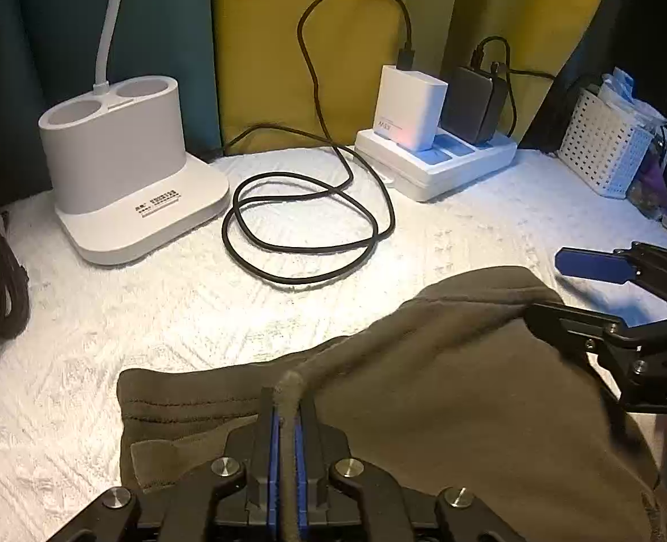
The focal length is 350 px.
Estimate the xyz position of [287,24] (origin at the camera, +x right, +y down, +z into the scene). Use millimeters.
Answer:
(-24, -166, 189)

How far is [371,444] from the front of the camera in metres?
0.101

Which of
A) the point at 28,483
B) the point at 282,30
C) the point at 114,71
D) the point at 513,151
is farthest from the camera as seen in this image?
the point at 513,151

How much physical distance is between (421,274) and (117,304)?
6.29 inches

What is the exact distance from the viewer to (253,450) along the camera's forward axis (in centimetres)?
7.8

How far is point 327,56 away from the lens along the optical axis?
21.7 cm

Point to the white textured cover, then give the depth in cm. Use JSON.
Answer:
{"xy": [118, 321], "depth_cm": 13.6}

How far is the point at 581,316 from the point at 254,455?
0.502 feet

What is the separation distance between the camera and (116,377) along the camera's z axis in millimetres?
117

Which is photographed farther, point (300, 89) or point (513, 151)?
point (513, 151)

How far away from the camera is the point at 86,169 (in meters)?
0.154

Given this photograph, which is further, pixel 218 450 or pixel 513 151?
pixel 513 151

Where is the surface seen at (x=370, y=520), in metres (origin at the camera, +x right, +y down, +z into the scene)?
(0.009, 0.048, 0.055)

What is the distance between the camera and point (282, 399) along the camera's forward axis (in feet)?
0.338

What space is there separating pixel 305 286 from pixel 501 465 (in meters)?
0.120

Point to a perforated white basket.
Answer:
(602, 144)

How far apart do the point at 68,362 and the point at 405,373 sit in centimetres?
14.0

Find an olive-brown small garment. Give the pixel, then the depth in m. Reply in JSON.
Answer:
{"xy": [431, 389], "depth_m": 0.115}

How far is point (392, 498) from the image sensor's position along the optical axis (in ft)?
0.203

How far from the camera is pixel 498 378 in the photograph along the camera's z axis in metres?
0.122
